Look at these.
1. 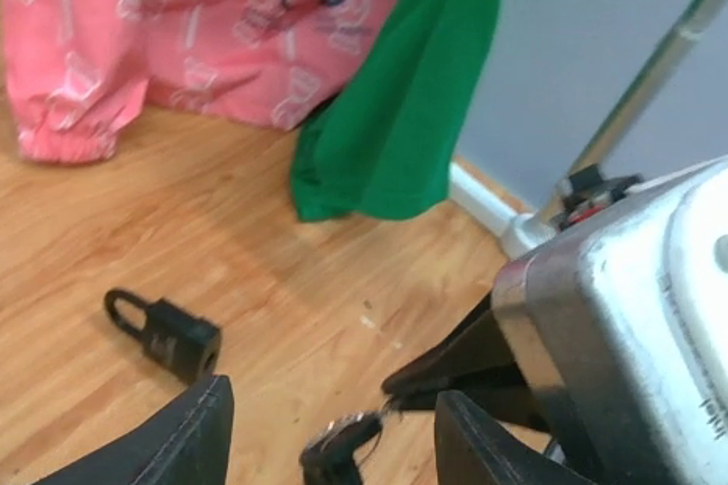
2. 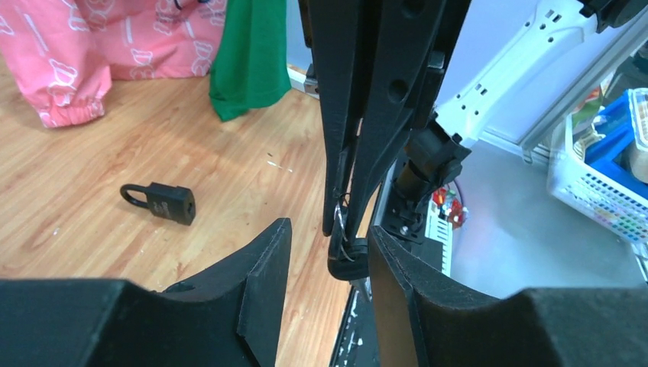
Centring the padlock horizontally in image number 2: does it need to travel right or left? right
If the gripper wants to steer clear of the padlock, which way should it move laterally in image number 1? right
